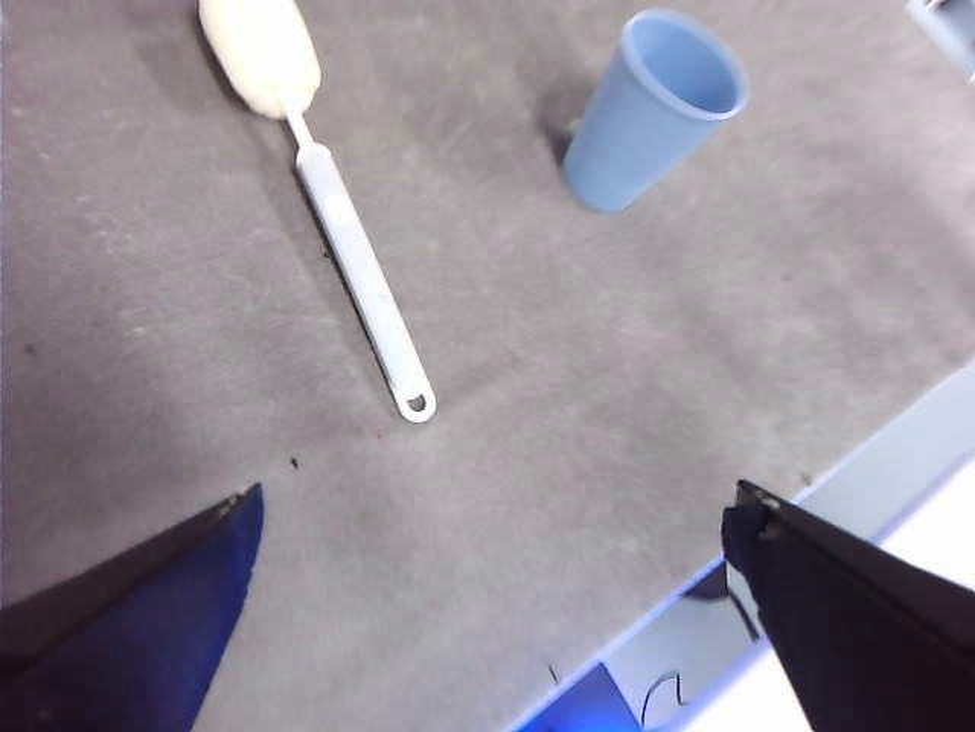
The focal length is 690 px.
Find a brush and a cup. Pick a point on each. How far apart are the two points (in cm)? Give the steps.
Brush: pixel (348, 252), depth ≈ 37.4 cm
Cup: pixel (648, 115), depth ≈ 40.2 cm
Difference in the image plane ≈ 18.8 cm
Depth difference = 40.2 - 37.4 = 2.8 cm
Straight-line distance = √(difference in the image plane² + depth difference²) = √(18.8² + 2.8²) = 19.0 cm
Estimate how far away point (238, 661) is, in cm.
9.6
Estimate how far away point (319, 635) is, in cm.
29.9
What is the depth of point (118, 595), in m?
0.076
